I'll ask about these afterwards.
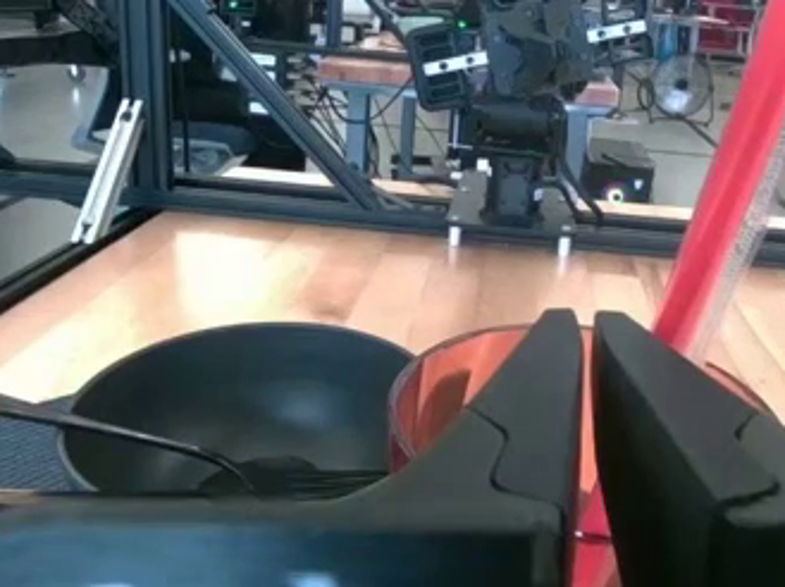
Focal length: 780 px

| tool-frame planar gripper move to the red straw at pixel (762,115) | 16 mm to the right, then 38 mm up |
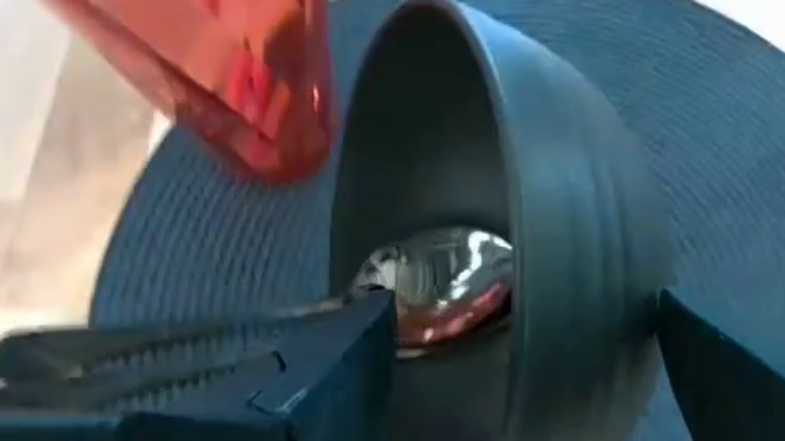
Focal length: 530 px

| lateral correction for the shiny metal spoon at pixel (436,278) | Left |
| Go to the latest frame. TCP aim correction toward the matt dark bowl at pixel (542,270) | 3 mm to the right, then 18 mm up |
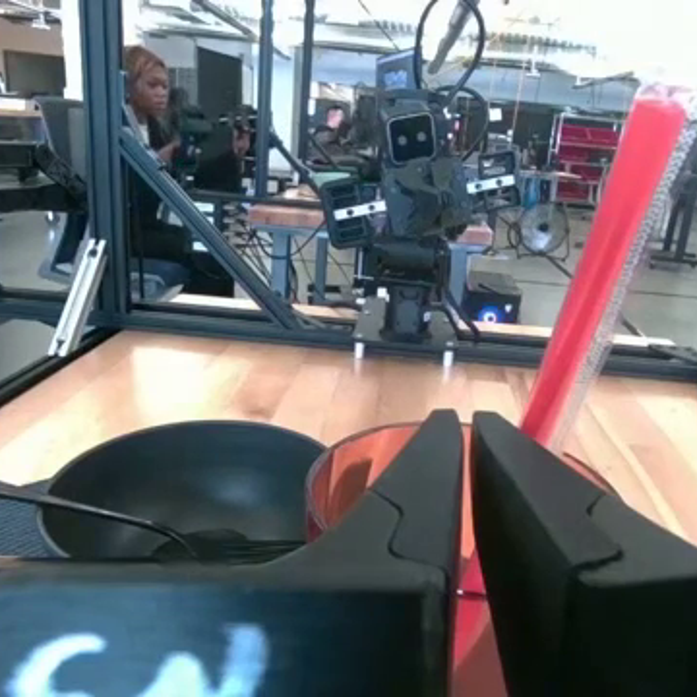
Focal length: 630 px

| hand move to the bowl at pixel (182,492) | 137 mm to the left, then 155 mm down, then 215 mm forward |
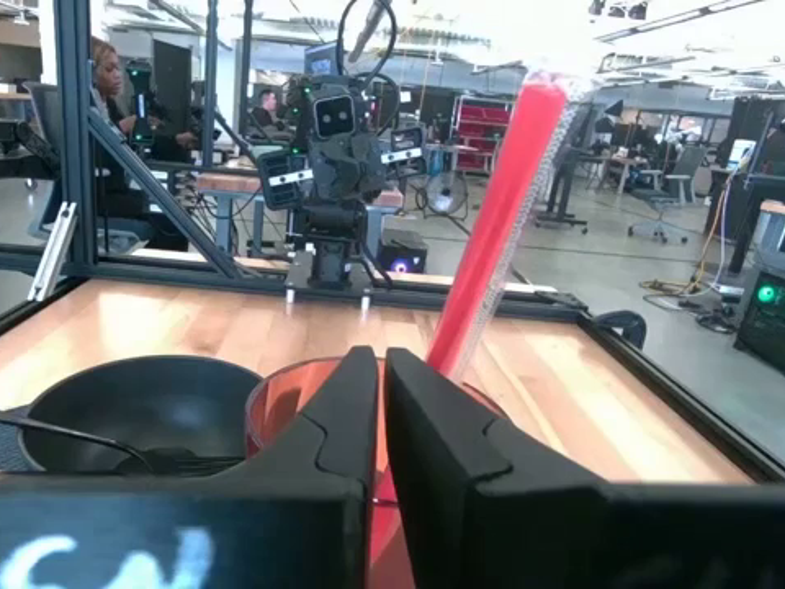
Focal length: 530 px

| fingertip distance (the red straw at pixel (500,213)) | 44 mm |
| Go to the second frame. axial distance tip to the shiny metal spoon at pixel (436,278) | 29 mm |
